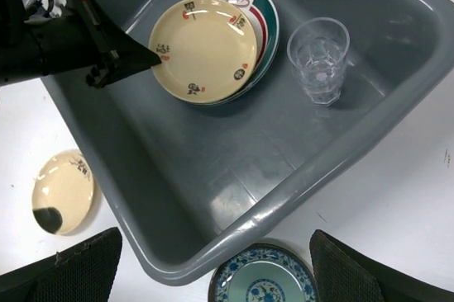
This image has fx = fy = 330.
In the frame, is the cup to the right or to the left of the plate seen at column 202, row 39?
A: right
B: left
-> A
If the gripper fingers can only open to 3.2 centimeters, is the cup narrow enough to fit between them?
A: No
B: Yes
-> A
